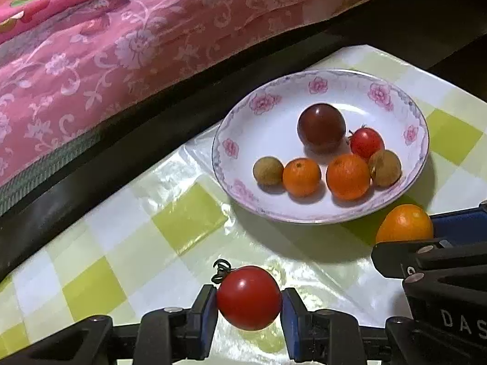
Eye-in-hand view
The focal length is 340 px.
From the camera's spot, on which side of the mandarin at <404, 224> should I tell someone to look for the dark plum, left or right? left
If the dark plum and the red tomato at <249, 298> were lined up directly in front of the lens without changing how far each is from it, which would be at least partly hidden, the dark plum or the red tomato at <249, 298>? the dark plum
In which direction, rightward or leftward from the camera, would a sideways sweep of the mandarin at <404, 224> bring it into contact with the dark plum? leftward
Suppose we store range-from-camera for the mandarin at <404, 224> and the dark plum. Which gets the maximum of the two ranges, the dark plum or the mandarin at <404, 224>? the dark plum
